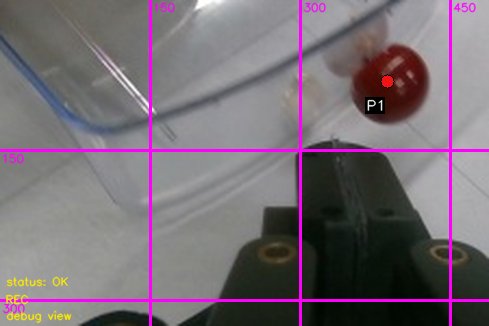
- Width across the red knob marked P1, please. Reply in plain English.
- 0.7 inches, roughly.
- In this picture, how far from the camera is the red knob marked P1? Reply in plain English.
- About 3.9 inches from the camera.
